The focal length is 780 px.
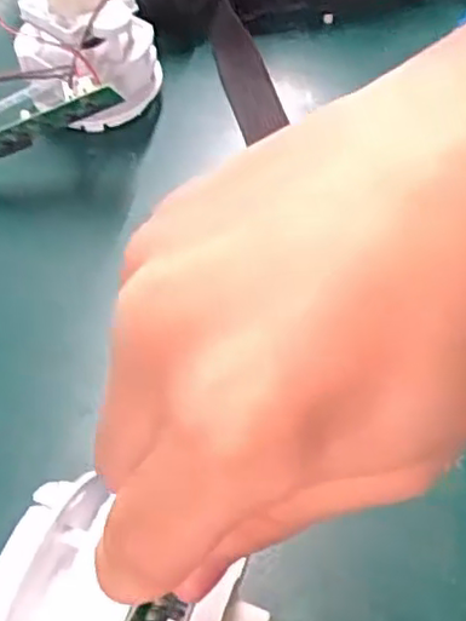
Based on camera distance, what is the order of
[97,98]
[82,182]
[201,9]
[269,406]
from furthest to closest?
1. [201,9]
2. [82,182]
3. [97,98]
4. [269,406]

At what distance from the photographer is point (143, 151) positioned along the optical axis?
392 millimetres

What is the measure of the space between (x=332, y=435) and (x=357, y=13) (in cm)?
39.8

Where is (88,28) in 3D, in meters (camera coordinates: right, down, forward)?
(-0.067, -0.131, 0.356)

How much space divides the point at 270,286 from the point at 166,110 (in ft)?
1.007

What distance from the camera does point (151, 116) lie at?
405 millimetres

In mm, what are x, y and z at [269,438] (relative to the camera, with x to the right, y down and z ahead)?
(5, 19, 117)

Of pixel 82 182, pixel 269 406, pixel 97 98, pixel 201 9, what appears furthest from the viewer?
pixel 201 9

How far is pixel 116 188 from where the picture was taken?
0.377 meters

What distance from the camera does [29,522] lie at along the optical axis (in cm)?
21.1

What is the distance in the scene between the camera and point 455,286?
4.83 inches

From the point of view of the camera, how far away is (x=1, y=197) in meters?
0.378

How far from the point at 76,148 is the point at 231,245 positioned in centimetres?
28.0

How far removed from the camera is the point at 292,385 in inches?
4.60

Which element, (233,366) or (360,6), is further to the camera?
(360,6)

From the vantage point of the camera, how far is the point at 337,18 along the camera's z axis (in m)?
0.463

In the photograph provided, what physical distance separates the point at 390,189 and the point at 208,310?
36 mm

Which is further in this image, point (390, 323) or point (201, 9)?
point (201, 9)

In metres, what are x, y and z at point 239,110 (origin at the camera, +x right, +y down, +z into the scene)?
(0.003, -0.105, 0.407)

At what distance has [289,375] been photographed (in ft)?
0.384

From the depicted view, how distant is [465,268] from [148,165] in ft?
0.924

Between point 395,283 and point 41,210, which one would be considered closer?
point 395,283
